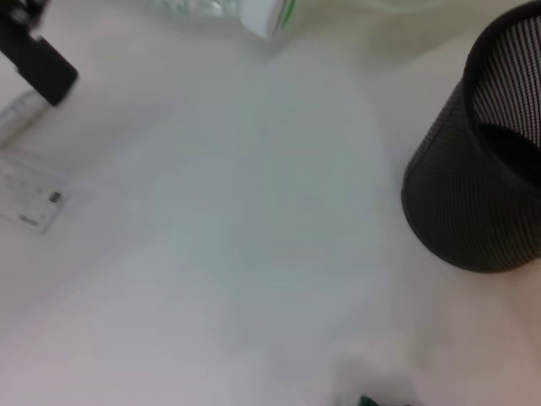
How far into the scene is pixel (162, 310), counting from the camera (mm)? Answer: That's 248 mm.
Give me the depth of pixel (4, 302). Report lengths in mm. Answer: I'd estimate 250 mm.
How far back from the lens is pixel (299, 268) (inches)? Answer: Roughly 10.0 in from the viewpoint.
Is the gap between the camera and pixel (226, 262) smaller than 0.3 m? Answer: Yep.
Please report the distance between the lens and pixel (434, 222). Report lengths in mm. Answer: About 233 mm.
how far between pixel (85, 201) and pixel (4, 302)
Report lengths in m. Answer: The distance is about 0.061 m.
